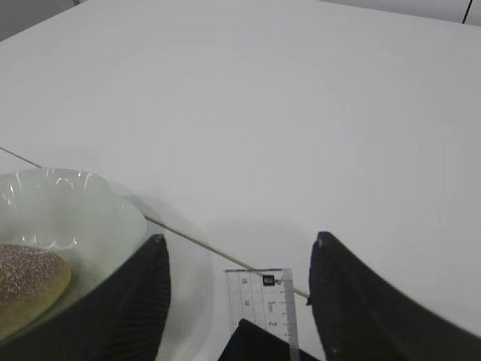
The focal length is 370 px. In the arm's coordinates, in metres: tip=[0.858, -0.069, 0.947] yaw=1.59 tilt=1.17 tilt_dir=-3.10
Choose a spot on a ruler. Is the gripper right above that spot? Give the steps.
Ruler: at (261, 293)
Going straight down, the gripper lands at: (244, 321)
Offset right in the picture ≈ 0.008 m
Offset up in the picture ≈ 0.004 m
Picture right, in the arm's axes = (cos(yaw), sin(yaw)) = (cos(1.59), sin(1.59)) = (-0.019, 1.000)
Picture up, in the arm's axes = (-sin(yaw), cos(yaw)) = (-1.000, -0.019)
Move = offset right * picture right + offset up * picture up = 0.008 * (-0.019, 1.000) + 0.004 * (-1.000, -0.019) = (-0.004, 0.008) m
New position = tip + move = (0.858, -0.069) + (-0.004, 0.008) = (0.854, -0.061) m
Distance to move = sqrt((-0.004)^2 + 0.008^2) = 0.009 m
Lined up (within 0.02 m)? 0.009 < 0.02, so yes
